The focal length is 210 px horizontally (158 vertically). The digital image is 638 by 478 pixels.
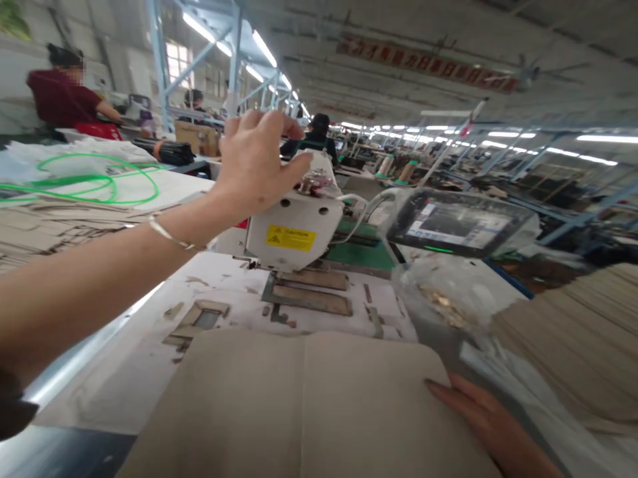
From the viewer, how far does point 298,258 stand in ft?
1.002

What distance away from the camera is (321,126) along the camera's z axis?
1.960m

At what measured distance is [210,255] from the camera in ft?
1.440

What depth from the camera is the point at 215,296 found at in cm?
35.2

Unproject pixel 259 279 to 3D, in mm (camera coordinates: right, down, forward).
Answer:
(-123, 112, 422)

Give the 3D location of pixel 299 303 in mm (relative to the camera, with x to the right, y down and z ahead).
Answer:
(-37, 155, 376)

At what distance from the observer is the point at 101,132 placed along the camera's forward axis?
1628 millimetres

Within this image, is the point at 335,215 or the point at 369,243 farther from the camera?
the point at 369,243

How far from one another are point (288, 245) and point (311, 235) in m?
0.038

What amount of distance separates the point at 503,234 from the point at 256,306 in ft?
1.599

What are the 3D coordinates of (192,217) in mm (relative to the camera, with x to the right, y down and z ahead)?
(-99, -22, 155)

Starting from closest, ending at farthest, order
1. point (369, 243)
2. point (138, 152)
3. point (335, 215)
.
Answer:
point (335, 215) < point (369, 243) < point (138, 152)

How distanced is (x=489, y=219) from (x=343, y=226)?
450 mm

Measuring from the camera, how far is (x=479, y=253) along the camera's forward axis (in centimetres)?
46.0

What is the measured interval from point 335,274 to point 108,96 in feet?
11.129

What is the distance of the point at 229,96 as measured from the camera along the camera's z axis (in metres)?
1.665

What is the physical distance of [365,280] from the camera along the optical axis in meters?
0.517

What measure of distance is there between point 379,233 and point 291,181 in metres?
0.294

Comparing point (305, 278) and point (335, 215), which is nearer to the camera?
point (335, 215)

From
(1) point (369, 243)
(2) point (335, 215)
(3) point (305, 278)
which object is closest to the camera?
(2) point (335, 215)

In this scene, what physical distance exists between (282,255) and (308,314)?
16.7cm

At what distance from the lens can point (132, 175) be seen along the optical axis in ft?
2.313
